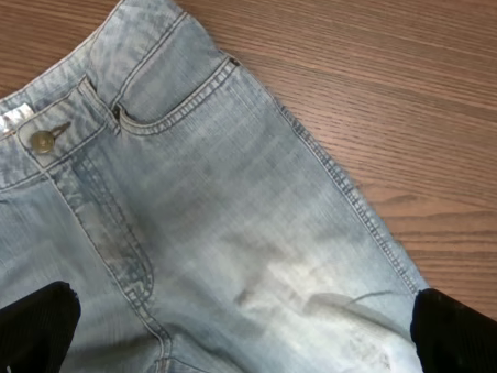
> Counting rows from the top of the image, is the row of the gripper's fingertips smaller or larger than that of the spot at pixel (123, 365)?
The row number is smaller for the gripper's fingertips.
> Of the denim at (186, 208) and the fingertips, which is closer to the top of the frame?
The denim at (186, 208) is nearer the top of the frame than the fingertips.
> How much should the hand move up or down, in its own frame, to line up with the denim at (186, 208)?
It's 9.2cm down in the gripper's frame.
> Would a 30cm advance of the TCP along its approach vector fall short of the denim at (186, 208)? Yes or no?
no
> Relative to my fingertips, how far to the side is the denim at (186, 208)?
It's 5.2cm left.
